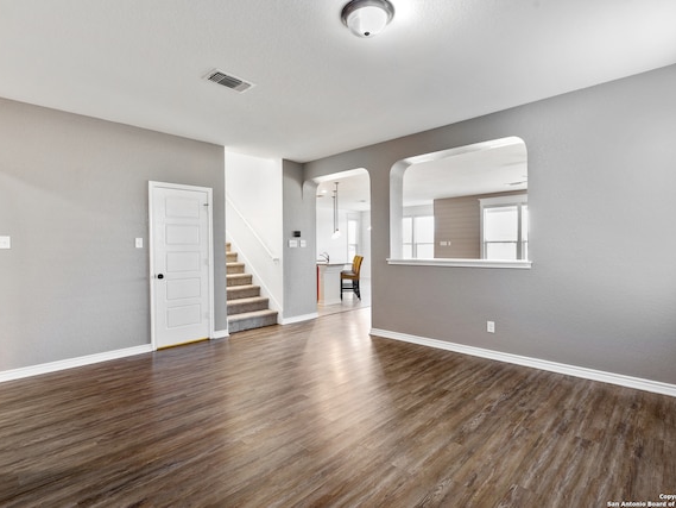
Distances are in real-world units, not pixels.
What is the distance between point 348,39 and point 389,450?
278cm

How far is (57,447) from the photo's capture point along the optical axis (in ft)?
7.40

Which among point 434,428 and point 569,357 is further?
point 569,357

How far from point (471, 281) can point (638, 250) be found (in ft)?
5.03

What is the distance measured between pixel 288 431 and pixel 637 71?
4.10m

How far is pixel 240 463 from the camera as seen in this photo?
2.09 metres

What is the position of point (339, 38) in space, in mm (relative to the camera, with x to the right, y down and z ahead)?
(6, -1534, 2552)

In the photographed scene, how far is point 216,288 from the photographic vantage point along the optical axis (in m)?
5.09

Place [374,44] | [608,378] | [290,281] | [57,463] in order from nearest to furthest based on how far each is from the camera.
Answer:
[57,463], [374,44], [608,378], [290,281]

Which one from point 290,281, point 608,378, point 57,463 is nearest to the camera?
point 57,463

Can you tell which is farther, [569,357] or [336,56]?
[569,357]

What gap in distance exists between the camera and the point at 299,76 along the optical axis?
3.10 meters

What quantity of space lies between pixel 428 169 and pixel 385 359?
4.19 meters

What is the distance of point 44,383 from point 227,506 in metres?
2.77

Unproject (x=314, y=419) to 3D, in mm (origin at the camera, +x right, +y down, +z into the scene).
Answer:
(-178, 1216, 2629)

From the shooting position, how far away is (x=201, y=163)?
16.2ft

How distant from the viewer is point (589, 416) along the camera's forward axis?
105 inches

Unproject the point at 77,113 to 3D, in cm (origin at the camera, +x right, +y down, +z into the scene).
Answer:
(-285, -154, 384)

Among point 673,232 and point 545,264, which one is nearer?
point 673,232

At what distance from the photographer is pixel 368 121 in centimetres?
423

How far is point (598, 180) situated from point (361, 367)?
2892 millimetres

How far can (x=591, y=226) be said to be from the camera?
3.44m

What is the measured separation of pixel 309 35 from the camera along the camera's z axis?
2.51m
